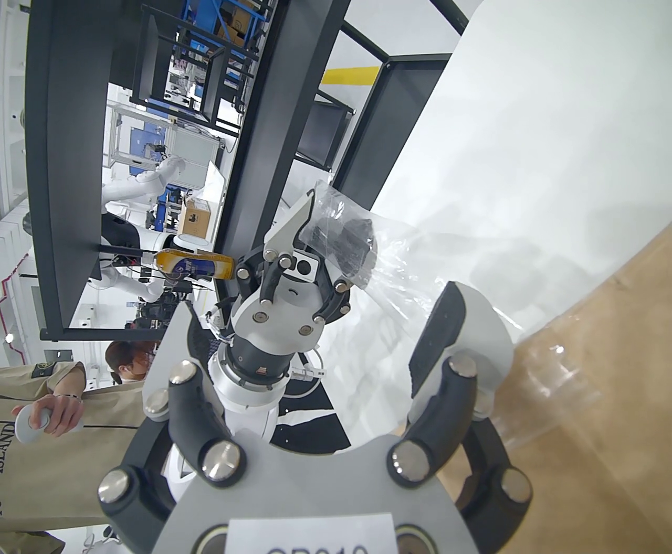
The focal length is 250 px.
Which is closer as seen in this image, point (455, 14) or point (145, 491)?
point (145, 491)

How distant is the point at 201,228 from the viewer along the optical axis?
4.865 ft

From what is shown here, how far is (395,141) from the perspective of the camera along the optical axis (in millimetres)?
711

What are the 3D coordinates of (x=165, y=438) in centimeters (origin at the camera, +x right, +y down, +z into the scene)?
(-5.2, 5.4, 7.6)

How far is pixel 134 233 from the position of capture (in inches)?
47.16

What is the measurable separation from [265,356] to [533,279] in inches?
10.14

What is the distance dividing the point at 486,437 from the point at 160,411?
0.336ft

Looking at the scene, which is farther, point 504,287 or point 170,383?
point 504,287

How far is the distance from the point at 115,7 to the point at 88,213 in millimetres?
414

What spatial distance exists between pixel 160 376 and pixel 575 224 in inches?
11.69

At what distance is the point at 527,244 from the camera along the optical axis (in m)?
0.232

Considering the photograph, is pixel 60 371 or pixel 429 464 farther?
pixel 60 371

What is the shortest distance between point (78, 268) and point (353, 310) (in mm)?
581

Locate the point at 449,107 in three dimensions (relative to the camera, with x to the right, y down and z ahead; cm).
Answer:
(14.8, -20.1, 31.3)

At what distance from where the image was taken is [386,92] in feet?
2.468

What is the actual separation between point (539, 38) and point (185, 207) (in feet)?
5.343

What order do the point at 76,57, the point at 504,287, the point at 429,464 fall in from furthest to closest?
the point at 76,57, the point at 504,287, the point at 429,464

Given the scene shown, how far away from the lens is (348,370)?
1.341ft

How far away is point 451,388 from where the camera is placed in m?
0.073

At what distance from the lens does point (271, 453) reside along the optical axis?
0.197ft

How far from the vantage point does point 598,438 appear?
0.163 metres

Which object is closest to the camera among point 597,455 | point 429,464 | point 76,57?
point 429,464

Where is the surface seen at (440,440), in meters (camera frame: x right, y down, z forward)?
(0.028, 0.044, 0.063)
